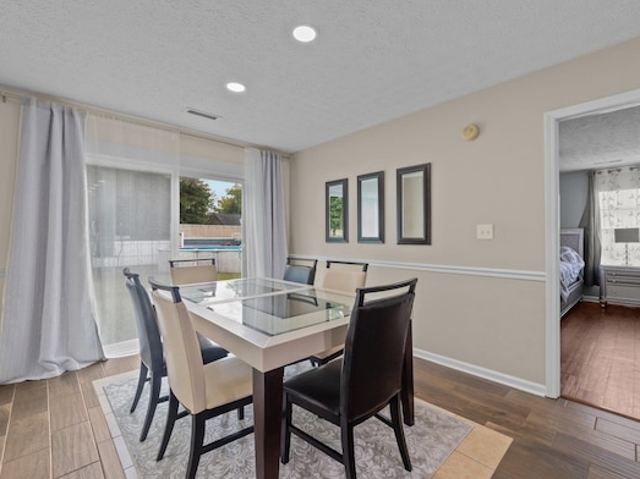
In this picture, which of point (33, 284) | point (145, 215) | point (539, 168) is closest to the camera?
point (539, 168)

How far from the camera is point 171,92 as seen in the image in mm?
2755

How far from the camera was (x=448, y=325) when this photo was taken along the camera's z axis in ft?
9.41

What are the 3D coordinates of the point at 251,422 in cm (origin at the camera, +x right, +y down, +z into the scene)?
(-44, 121, 213)

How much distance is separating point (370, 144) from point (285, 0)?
2063 mm

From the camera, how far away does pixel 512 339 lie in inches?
96.9

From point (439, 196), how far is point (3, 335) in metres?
3.83

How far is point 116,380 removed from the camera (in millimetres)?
2699

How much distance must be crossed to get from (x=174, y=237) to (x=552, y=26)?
3.67 m

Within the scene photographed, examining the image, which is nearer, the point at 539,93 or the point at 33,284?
the point at 539,93

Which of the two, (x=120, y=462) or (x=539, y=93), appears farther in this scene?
(x=539, y=93)

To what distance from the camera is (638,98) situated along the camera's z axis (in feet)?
6.21

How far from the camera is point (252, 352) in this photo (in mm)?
1403

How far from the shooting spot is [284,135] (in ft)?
12.8

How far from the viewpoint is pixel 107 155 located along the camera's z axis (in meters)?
3.14

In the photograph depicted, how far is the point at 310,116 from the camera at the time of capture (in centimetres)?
329

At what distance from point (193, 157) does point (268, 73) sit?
1767 millimetres

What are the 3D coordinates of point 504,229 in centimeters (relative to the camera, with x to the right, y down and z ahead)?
(151, -8, 250)

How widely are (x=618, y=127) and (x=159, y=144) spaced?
201 inches

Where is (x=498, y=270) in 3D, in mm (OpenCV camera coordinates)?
(1469, 255, 2531)

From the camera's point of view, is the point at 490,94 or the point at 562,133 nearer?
the point at 490,94

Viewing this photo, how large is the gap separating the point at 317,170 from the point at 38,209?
9.43 ft

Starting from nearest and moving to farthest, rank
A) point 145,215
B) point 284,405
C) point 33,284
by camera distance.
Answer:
1. point 284,405
2. point 33,284
3. point 145,215
